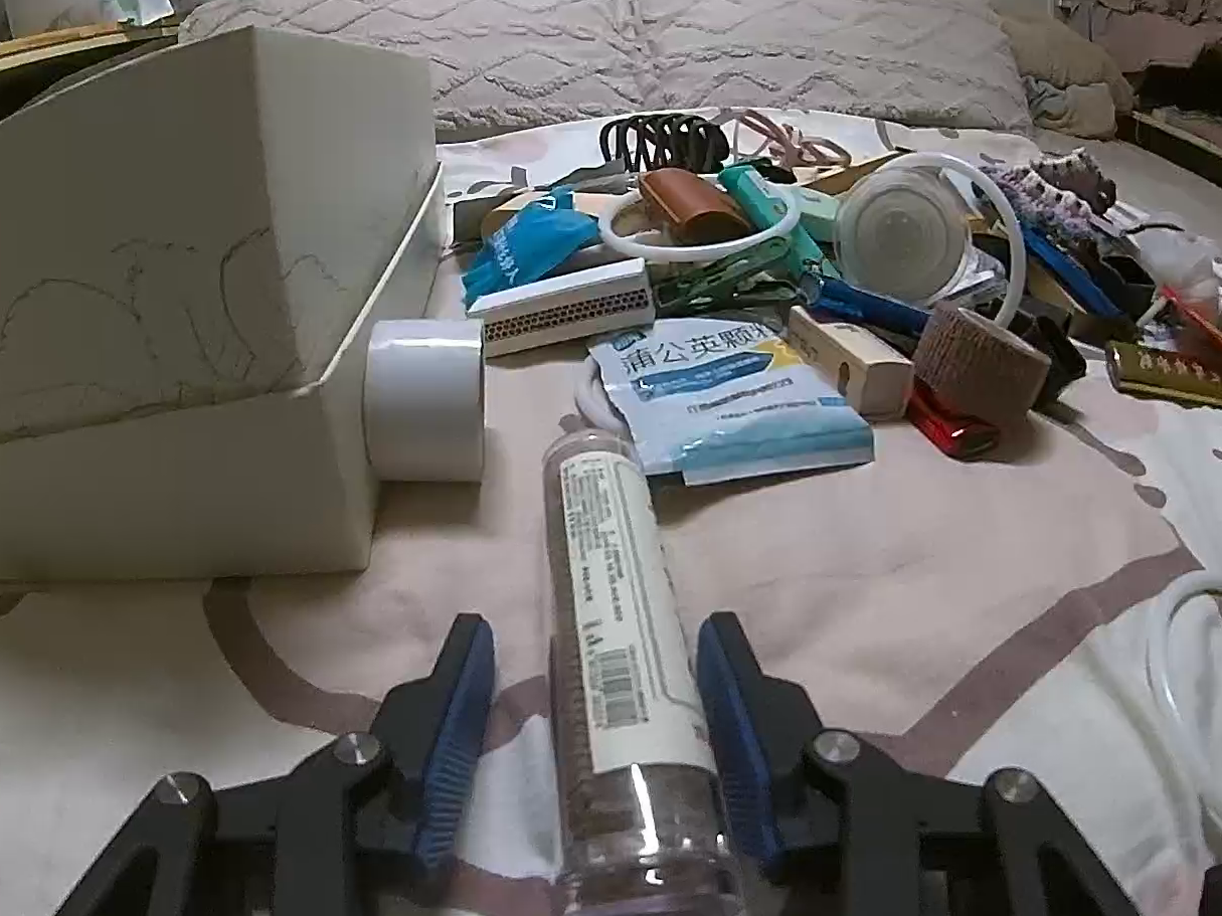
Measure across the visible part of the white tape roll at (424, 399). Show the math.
Real size ~ 4.1 cm
Edge pixels: (424, 319), (424, 481)
Size in pixels = 481 - 319 = 162 px
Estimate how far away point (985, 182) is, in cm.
16.5
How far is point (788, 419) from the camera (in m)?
0.159
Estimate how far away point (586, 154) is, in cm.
46.8
